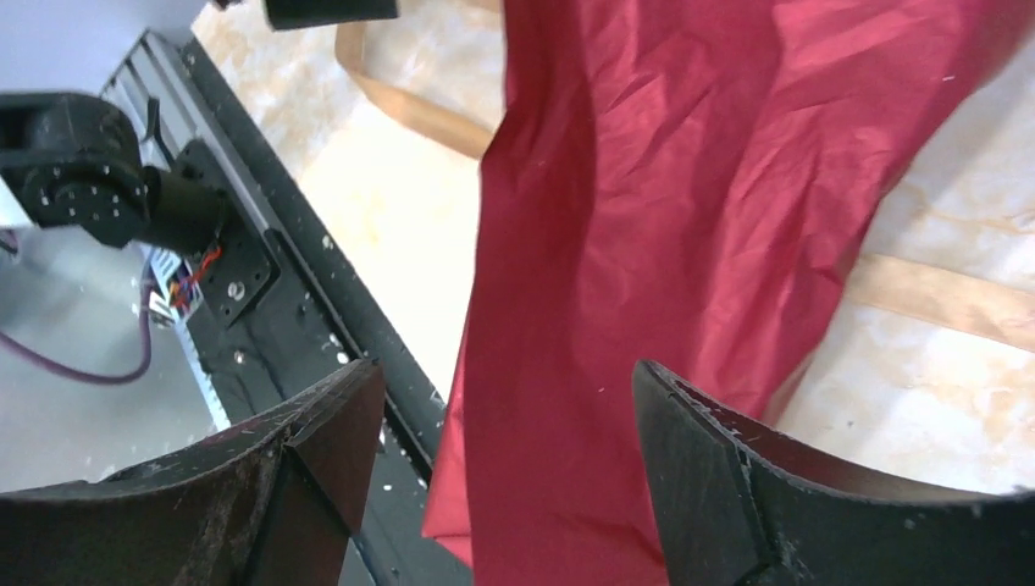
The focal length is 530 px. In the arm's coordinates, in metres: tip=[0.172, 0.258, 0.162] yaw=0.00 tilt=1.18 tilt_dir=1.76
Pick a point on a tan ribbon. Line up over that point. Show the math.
Tan ribbon: at (432, 121)
Where the gripper would land: (583, 391)
Error right in the picture ~ -0.129 m
Error up in the picture ~ 0.203 m
Picture right, in the arm's axes = (cos(yaw), sin(yaw)) = (cos(0.00), sin(0.00)) = (1.000, 0.000)
Picture up, in the arm's axes = (-sin(yaw), cos(yaw)) = (0.000, 1.000)
Move = error right * picture right + error up * picture up = -0.129 * (1.000, 0.000) + 0.203 * (0.000, 1.000) = (-0.129, 0.203) m
Target = tip + move = (0.172, 0.258) + (-0.129, 0.203) = (0.043, 0.461) m
Length of the move = sqrt((-0.129)**2 + 0.203**2) = 0.241 m
Lined up before the move (within 0.02 m)? 0.241 >= 0.02, so no
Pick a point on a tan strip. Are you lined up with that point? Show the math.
Tan strip: at (957, 302)
Where the gripper would land: (583, 391)
Error right in the picture ~ 0.149 m
Error up in the picture ~ 0.039 m
Picture right, in the arm's axes = (cos(yaw), sin(yaw)) = (cos(0.00), sin(0.00)) = (1.000, 0.000)
Picture up, in the arm's axes = (-sin(yaw), cos(yaw)) = (0.000, 1.000)
Move = error right * picture right + error up * picture up = 0.149 * (1.000, 0.000) + 0.039 * (0.000, 1.000) = (0.149, 0.039) m
Target = tip + move = (0.172, 0.258) + (0.149, 0.039) = (0.321, 0.297) m
Length of the move = sqrt(0.149**2 + 0.039**2) = 0.154 m
Lined up (within 0.02 m)? 0.154 >= 0.02, so no
